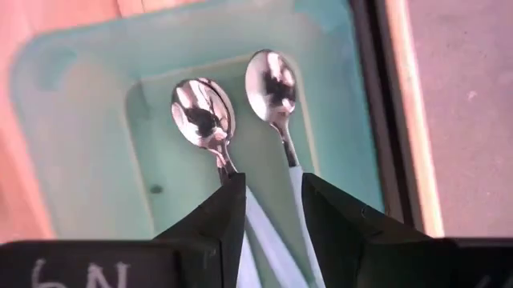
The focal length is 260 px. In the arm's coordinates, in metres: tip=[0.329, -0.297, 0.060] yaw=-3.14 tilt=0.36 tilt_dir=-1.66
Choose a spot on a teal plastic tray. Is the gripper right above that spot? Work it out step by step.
Teal plastic tray: at (97, 73)
Going straight down, the gripper lands at: (268, 172)
Error right in the picture ≈ -0.105 m
Error up in the picture ≈ 0.060 m
Picture right, in the arm's axes = (cos(yaw), sin(yaw)) = (cos(-3.14), sin(-3.14)) = (-1.000, -0.002)
Picture up, in the arm's axes = (-sin(yaw), cos(yaw)) = (0.002, -1.000)
Move = error right × picture right + error up × picture up = -0.105 × (-1.000, -0.002) + 0.060 × (0.002, -1.000) = (0.105, -0.060) m
Goal = tip + move = (0.329, -0.297) + (0.105, -0.060) = (0.434, -0.357) m
Length of the move = √(0.105² + (-0.060)²) = 0.121 m
Lined up (within 0.02 m)? 0.121 ≥ 0.02, so no
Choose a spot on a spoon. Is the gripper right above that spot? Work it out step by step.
Spoon: at (271, 87)
Going straight down, the gripper lands at: (268, 172)
Error right in the picture ≈ 0.000 m
Error up in the picture ≈ 0.050 m
Picture right, in the arm's axes = (cos(yaw), sin(yaw)) = (cos(-3.14), sin(-3.14)) = (-1.000, -0.002)
Picture up, in the arm's axes = (-sin(yaw), cos(yaw)) = (0.002, -1.000)
Move = error right × picture right + error up × picture up = 0.000 × (-1.000, -0.002) + 0.050 × (0.002, -1.000) = (0.000, -0.050) m
Goal = tip + move = (0.329, -0.297) + (0.000, -0.050) = (0.329, -0.347) m
Length of the move = √(0.000² + (-0.050)²) = 0.050 m
Lined up (within 0.02 m)? 0.050 ≥ 0.02, so no
